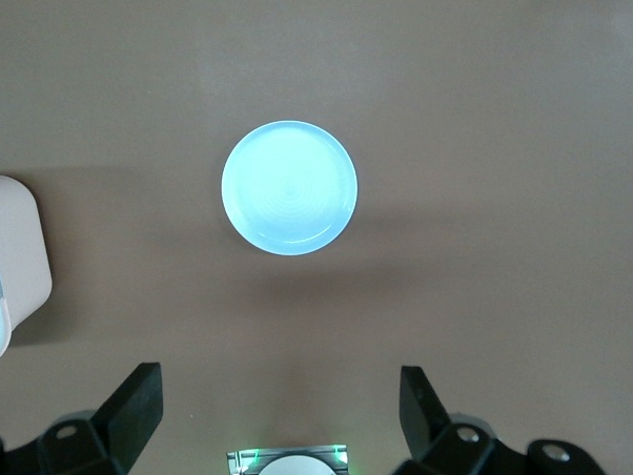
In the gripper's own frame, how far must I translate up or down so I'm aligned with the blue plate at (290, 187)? 6.8 cm up
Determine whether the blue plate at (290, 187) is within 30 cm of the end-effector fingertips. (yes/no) No
